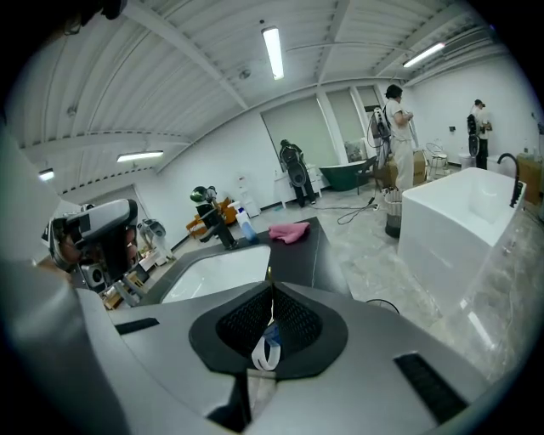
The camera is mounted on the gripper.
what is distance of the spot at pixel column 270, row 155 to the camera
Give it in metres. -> Roughly 3.22 metres.
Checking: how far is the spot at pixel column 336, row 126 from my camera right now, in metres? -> Roughly 2.70 metres.
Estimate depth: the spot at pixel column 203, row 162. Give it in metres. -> Roughly 3.35 metres.
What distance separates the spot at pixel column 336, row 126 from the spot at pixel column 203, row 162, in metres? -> Roughly 3.81 metres.
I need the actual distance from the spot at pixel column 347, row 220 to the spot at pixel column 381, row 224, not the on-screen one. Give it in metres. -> Roughly 0.48 metres.
